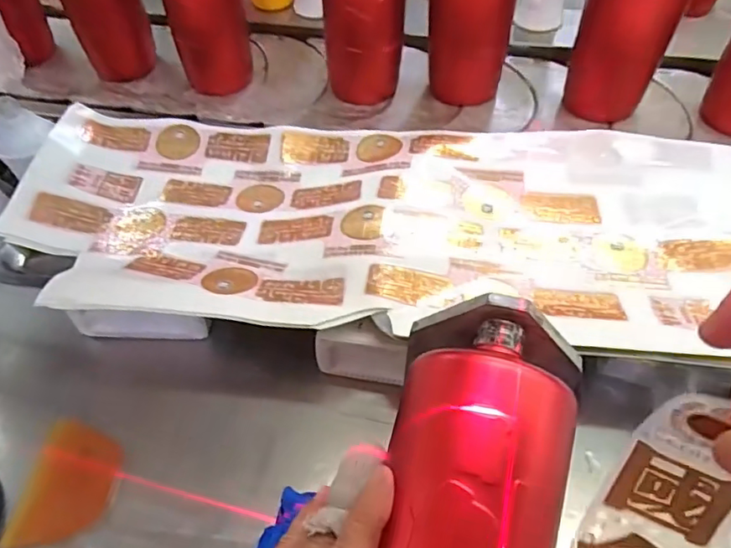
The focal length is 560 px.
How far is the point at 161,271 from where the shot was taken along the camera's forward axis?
1.335 ft

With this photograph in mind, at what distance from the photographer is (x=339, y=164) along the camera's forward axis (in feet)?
1.624

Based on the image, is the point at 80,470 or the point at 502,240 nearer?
the point at 80,470

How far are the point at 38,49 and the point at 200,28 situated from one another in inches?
9.06

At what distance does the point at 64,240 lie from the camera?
1.462ft

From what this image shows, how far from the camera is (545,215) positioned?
17.77 inches

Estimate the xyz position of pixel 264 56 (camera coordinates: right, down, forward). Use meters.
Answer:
(-0.121, -0.256, 0.667)

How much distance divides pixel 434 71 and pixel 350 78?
8.7cm

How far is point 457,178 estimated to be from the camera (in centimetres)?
46.4

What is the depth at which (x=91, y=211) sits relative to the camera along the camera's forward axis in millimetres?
451

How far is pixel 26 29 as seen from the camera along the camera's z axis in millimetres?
621

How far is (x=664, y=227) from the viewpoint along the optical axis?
440 mm

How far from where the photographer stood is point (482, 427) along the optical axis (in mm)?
252

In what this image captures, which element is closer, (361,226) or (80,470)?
(80,470)

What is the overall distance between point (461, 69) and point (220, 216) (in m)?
0.287

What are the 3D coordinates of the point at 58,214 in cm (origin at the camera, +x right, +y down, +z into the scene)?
(-24.8, -4.7, 43.9)

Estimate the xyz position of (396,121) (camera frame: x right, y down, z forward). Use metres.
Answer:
(0.030, -0.157, 0.584)

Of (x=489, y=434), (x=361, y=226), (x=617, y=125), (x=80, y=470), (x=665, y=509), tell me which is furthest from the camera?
(x=617, y=125)

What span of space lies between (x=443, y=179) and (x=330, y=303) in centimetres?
15.6

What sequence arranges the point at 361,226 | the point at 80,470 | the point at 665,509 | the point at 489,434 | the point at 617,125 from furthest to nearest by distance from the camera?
the point at 617,125, the point at 361,226, the point at 80,470, the point at 489,434, the point at 665,509

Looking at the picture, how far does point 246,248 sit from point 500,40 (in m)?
0.328

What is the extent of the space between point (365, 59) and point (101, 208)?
0.957ft

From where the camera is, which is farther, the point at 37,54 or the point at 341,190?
the point at 37,54
